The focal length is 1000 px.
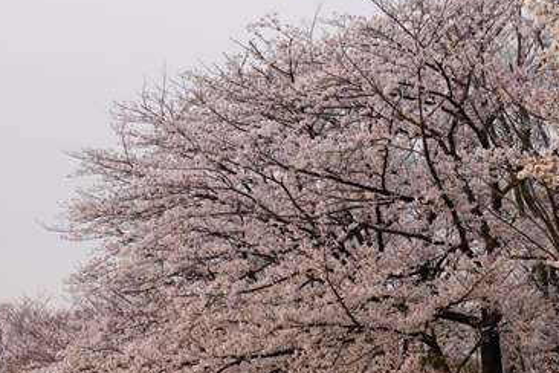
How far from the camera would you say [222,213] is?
15835 mm

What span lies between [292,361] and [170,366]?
2.08 metres

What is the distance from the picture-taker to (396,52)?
50.9 feet

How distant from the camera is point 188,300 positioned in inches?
641

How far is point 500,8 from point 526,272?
460cm

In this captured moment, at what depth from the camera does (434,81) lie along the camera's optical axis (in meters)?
16.0

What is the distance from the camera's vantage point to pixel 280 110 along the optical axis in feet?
57.1

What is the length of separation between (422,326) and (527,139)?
3.34 m

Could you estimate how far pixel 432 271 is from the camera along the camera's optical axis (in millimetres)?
16536

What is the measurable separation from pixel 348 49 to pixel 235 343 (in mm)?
5355

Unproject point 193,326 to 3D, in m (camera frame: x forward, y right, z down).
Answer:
(16.45, -1.42, 2.31)

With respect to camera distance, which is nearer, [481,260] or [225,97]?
[481,260]

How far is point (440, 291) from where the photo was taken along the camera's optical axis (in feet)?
49.9

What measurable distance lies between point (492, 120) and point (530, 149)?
1084 millimetres

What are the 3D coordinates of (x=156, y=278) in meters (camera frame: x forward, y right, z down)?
(17.57, -2.17, 1.63)

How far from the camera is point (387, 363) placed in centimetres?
1607

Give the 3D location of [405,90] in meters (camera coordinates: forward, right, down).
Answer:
(15.79, 2.00, -1.52)

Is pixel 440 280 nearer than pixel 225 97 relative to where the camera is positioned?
Yes

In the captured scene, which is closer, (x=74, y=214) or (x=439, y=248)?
(x=439, y=248)

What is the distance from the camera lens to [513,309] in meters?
15.6

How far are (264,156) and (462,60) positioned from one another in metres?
3.40
